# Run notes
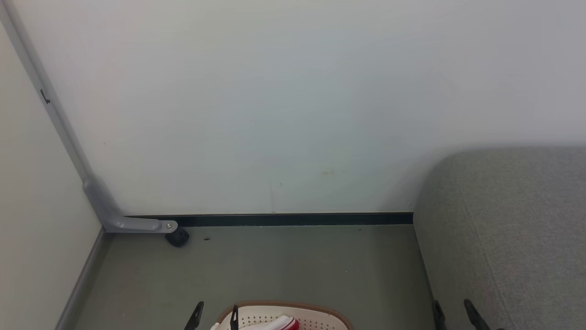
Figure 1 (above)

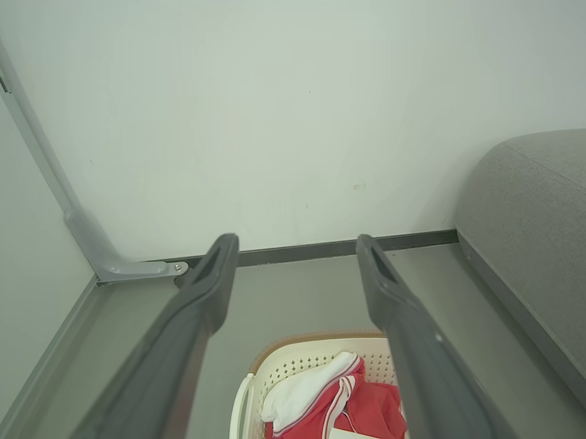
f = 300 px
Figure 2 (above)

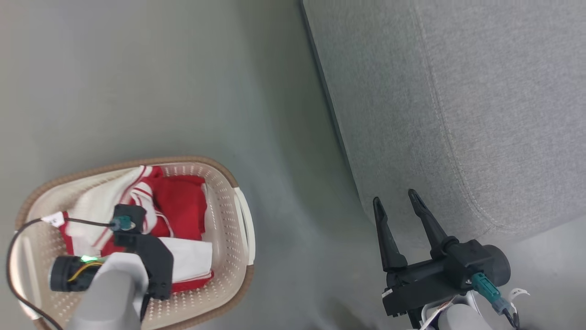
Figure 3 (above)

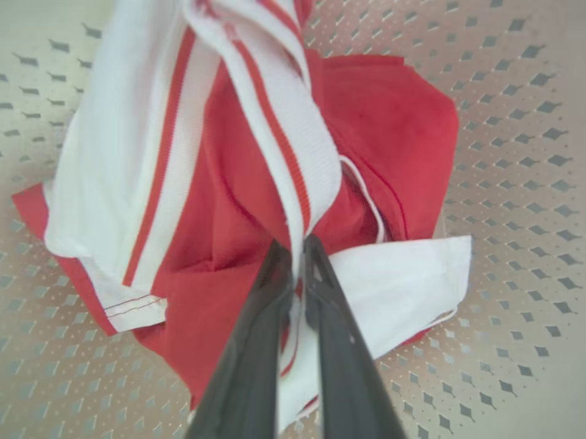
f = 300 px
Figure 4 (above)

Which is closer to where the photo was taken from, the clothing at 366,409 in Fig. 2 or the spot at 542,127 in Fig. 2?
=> the clothing at 366,409 in Fig. 2
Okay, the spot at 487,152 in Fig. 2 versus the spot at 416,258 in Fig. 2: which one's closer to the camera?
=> the spot at 487,152 in Fig. 2
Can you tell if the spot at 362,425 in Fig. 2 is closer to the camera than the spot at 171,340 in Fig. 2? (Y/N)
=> N
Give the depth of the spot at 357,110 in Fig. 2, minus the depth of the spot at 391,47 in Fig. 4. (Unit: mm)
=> 417mm
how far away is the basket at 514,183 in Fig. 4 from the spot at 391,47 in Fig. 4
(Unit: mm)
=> 96mm
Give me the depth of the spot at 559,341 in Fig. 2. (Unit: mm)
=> 424mm
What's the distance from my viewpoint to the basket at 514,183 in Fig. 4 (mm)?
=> 144mm
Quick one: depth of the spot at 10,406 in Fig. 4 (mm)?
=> 127mm
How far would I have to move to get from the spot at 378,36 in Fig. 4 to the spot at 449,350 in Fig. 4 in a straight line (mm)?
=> 174mm
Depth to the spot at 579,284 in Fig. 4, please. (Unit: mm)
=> 126mm
